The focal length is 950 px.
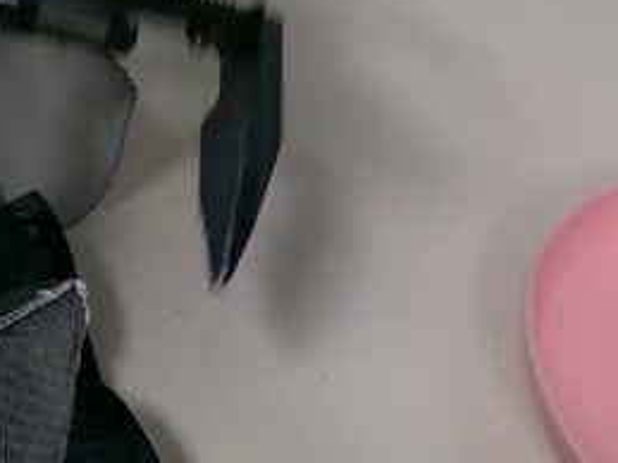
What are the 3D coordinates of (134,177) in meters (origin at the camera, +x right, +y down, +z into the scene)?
(-0.065, -0.020, 0.355)

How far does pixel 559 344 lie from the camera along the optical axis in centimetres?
30.7

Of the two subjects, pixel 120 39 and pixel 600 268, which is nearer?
pixel 120 39

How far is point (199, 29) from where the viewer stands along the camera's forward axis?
0.26 meters

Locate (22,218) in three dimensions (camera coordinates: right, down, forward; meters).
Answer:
(-0.088, -0.004, 0.289)

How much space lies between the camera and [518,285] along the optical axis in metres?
0.34

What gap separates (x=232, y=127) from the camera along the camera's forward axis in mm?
255

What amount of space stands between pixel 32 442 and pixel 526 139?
344mm

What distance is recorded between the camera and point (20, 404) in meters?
0.08

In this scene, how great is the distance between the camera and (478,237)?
0.35 metres

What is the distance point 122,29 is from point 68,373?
0.584 feet

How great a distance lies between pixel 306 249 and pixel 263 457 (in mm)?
87

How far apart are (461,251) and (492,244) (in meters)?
0.01

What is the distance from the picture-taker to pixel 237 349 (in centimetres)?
30.2

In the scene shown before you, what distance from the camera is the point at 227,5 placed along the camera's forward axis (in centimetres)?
25.5

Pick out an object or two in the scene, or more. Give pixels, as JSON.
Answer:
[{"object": "case", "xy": [27, 110]}]
